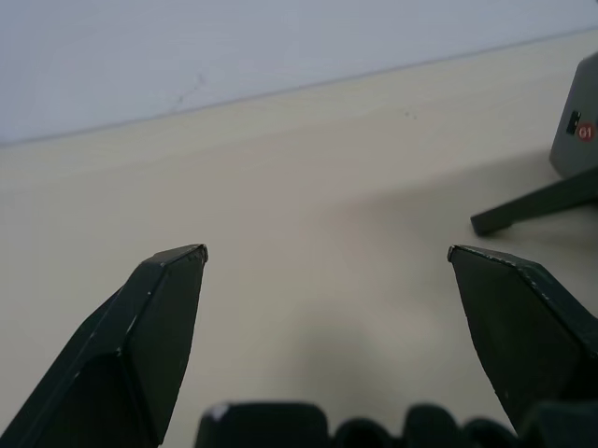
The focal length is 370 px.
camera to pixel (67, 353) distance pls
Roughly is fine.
Around 6 centimetres.
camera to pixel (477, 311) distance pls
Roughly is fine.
Around 9 centimetres.
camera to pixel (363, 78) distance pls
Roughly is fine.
Around 45 centimetres.
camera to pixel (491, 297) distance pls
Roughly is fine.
Around 8 centimetres.
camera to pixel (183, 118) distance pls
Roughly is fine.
Around 42 centimetres.
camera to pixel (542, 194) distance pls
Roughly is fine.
Around 16 centimetres.
